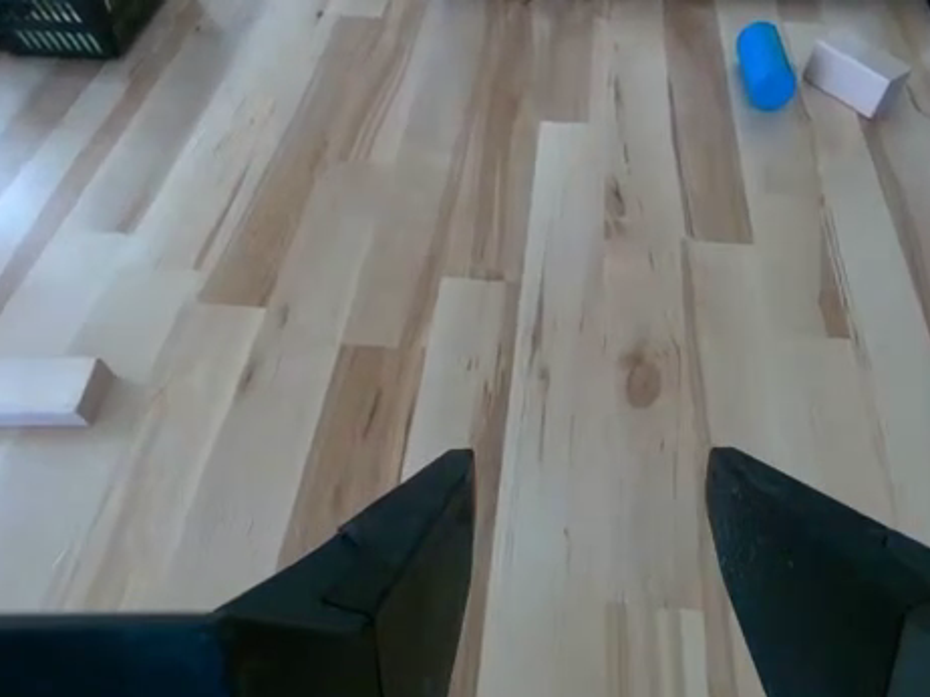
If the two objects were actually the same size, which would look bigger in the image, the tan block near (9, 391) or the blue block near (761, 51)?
The tan block.
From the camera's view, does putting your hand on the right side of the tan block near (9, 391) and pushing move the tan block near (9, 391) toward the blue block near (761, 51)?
No.
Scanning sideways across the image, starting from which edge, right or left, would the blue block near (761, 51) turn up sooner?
Right.
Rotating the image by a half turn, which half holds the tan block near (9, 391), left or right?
Right.
